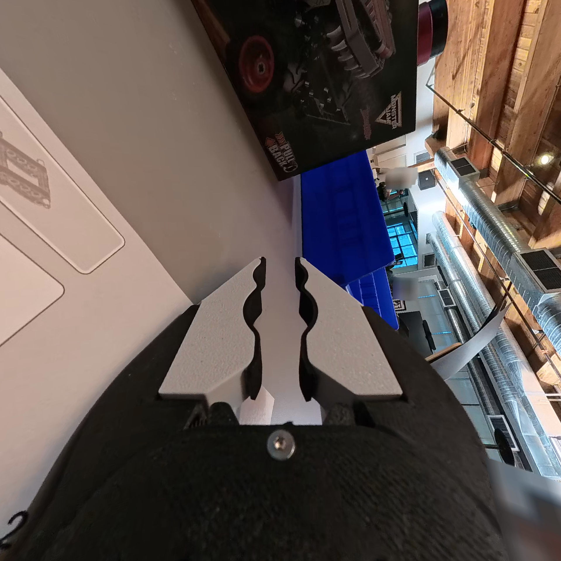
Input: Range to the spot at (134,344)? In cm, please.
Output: About 7.9 centimeters from the camera.
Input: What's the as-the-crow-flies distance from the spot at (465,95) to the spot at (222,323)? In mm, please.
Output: That's roughly 6942 millimeters.
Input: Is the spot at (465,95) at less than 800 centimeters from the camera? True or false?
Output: true
